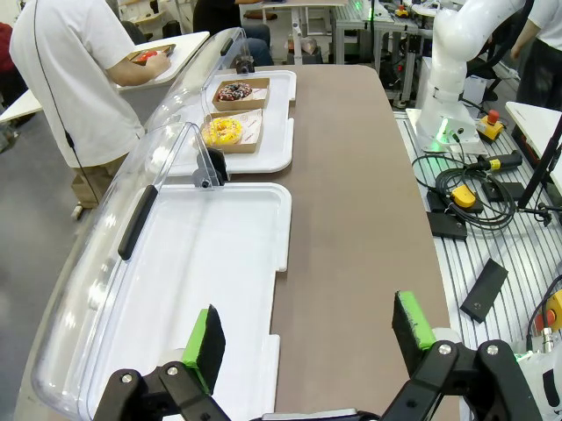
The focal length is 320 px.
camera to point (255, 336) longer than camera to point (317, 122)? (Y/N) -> N
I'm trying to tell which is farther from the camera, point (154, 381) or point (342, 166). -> Of point (154, 381) and point (342, 166), the one farther from the camera is point (342, 166).
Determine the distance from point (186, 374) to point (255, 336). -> The straight-line distance between point (186, 374) and point (255, 336) is 34.8 centimeters.
